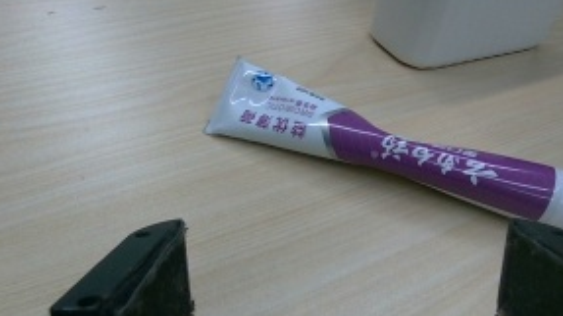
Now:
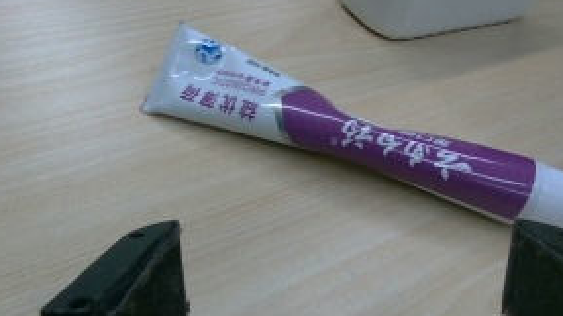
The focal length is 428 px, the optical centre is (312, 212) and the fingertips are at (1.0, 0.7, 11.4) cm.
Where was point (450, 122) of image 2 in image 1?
[476, 139]
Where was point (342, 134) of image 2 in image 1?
[381, 148]
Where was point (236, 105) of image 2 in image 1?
[288, 125]
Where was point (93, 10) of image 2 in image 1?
[157, 50]
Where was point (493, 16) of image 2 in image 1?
[512, 46]
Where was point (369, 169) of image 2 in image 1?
[406, 179]
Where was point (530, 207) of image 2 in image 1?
[552, 209]
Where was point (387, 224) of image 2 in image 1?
[421, 227]
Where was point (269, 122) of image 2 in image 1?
[317, 139]
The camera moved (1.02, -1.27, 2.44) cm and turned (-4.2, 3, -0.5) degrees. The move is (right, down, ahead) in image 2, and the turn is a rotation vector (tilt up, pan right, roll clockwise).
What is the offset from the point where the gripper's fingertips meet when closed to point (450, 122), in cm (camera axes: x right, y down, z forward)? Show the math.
Match in image 1: (476, 139)
Lens distortion: small
Without the rotation = (476, 139) rotated by (4.2, -3, 0.5) degrees = (454, 109)
Shift in y = 109 - 122 = -13 px
Pixels from centre = 109 - 212 = -103 px
Depth = (focal length * move down - pixels from centre * move ahead) / shift = (428 * (-1.27) - (-103) * 2.44) / (-13) = (-543.56 - (-251.32)) / (-13) = -292.24 / (-13) = 22.5 cm
Right of the camera = (x - centre x) * depth / focal length = (450 - 312) * 22.5 / 428 = 7.3 cm
Down from the camera = (y - centre y) * depth / focal length = (122 - 212) * 22.5 / 428 = -4.7 cm
Offset = (right, down, depth) - fingertips = (7.3, -4.7, 22.5) - (1.0, 0.7, 11.4) = (6.3, -5.4, 11.1) cm
Would the fingertips close on that exact spot? no
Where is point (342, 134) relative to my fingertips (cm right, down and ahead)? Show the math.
Match in image 1: (381, 148)
Lens distortion: small
Without the rotation = (381, 148) rotated by (4.2, -3, 0.5) degrees = (360, 117)
Shift in x = 360 - 342 = 18 px
Pixels from centre = 360 - 312 = 48 px
Depth = (focal length * move right - pixels from centre * move ahead) / shift = (428 * 1.02 - 48 * 2.44) / 18 = (436.56 - 117.12) / 18 = 319.44 / 18 = 17.7 cm
Right of the camera = (x - centre x) * depth / focal length = (342 - 312) * 17.7 / 428 = 1.2 cm
Down from the camera = (y - centre y) * depth / focal length = (134 - 212) * 17.7 / 428 = -3.2 cm
Offset = (right, down, depth) - fingertips = (1.2, -3.2, 17.7) - (1.0, 0.7, 11.4) = (0.2, -3.9, 6.3) cm
Would the fingertips close on that exact spot? no
